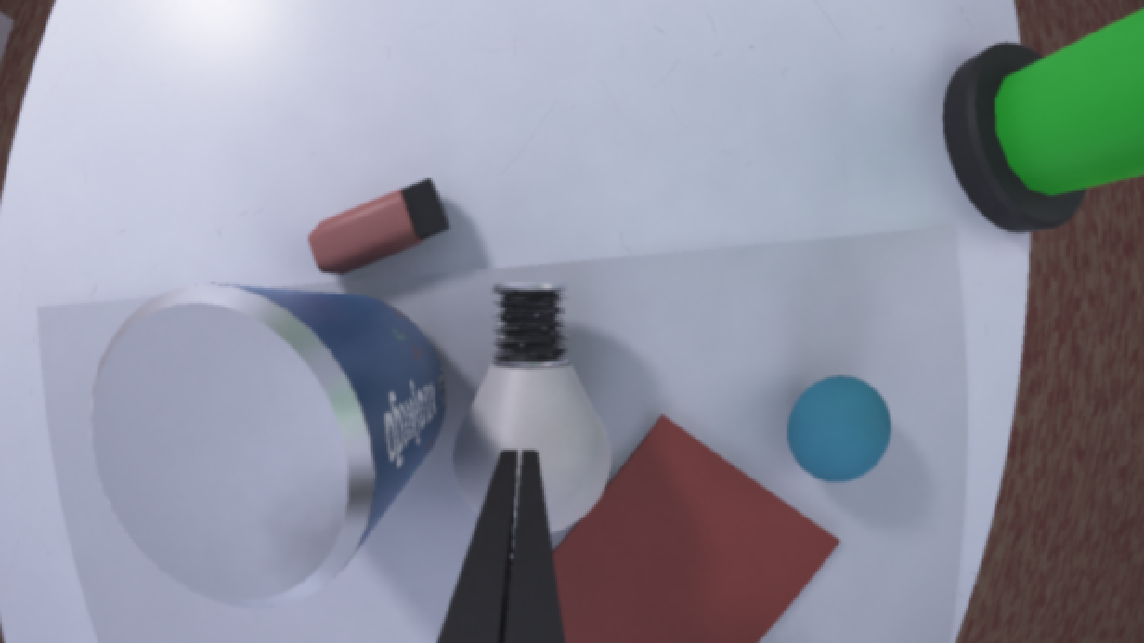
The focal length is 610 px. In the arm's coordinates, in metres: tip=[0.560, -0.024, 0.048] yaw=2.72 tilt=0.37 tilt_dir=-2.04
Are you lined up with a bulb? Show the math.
Bulb: at (533, 411)
Going straight down, the gripper lands at: (522, 432)
Error right in the image ≈ 0.004 m
Error up in the image ≈ 0.006 m
Image right, in the arm's axes = (cos(yaw), sin(yaw)) = (cos(2.72), sin(2.72)) = (-0.912, 0.409)
Image up, in the arm's axes = (-sin(yaw), cos(yaw)) = (-0.409, -0.912)
Move = error right · image right + error up · image up = 0.004 · (-0.912, 0.409) + 0.006 · (-0.409, -0.912) = (-0.006, -0.004) m
New position = tip + move = (0.560, -0.024) + (-0.006, -0.004) = (0.554, -0.028) m
Distance to move = √((-0.006)² + (-0.004)²) = 0.007 m
Lined up (within 0.02 m)? 0.007 < 0.02, so yes
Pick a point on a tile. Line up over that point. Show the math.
Tile: at (682, 567)
Going straight down, the gripper lands at: (522, 432)
Error right in the image ≈ 0.061 m
Error up in the image ≈ -0.066 m
Image right, in the arm's axes = (cos(yaw), sin(yaw)) = (cos(2.72), sin(2.72)) = (-0.912, 0.409)
Image up, in the arm's axes = (-sin(yaw), cos(yaw)) = (-0.409, -0.912)
Move = error right · image right + error up · image up = 0.061 · (-0.912, 0.409) + (-0.066) · (-0.409, -0.912) = (-0.029, 0.085) m
New position = tip + move = (0.560, -0.024) + (-0.029, 0.085) = (0.531, 0.061) m
Distance to move = √((-0.029)² + 0.085²) = 0.090 m
Lined up to begin with (within 0.02 m)? 0.090 ≥ 0.02, so no
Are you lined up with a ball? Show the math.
Ball: at (838, 428)
Going straight down, the gripper lands at: (522, 432)
Error right in the image ≈ 0.106 m
Error up in the image ≈ -0.004 m
Image right, in the arm's axes = (cos(yaw), sin(yaw)) = (cos(2.72), sin(2.72)) = (-0.912, 0.409)
Image up, in the arm's axes = (-sin(yaw), cos(yaw)) = (-0.409, -0.912)
Move = error right · image right + error up · image up = 0.106 · (-0.912, 0.409) + (-0.004) · (-0.409, -0.912) = (-0.095, 0.047) m
New position = tip + move = (0.560, -0.024) + (-0.095, 0.047) = (0.465, 0.023) m
Distance to move = √((-0.095)² + 0.047²) = 0.106 m
Lined up (within 0.02 m)? 0.106 ≥ 0.02, so no
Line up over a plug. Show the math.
Plug: at (377, 229)
Going straight down, the gripper lands at: (522, 432)
Error right in the image ≈ -0.052 m
Error up in the image ≈ 0.063 m
Image right, in the arm's axes = (cos(yaw), sin(yaw)) = (cos(2.72), sin(2.72)) = (-0.912, 0.409)
Image up, in the arm's axes = (-sin(yaw), cos(yaw)) = (-0.409, -0.912)
Move = error right · image right + error up · image up = -0.052 · (-0.912, 0.409) + 0.063 · (-0.409, -0.912) = (0.022, -0.079) m
New position = tip + move = (0.560, -0.024) + (0.022, -0.079) = (0.582, -0.103) m
Distance to move = √(0.022² + (-0.079)²) = 0.082 m
Lined up to begin with (within 0.02 m)? 0.082 ≥ 0.02, so no
